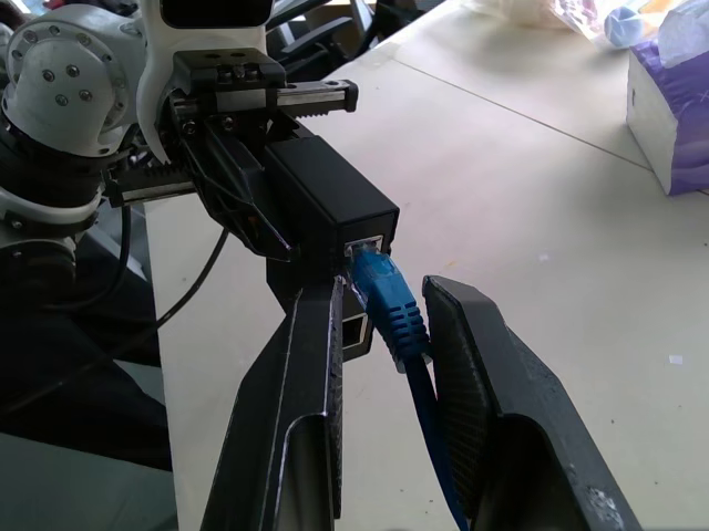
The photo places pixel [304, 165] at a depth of 12 cm.
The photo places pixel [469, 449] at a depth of 7 cm.
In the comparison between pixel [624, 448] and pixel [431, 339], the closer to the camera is pixel [431, 339].
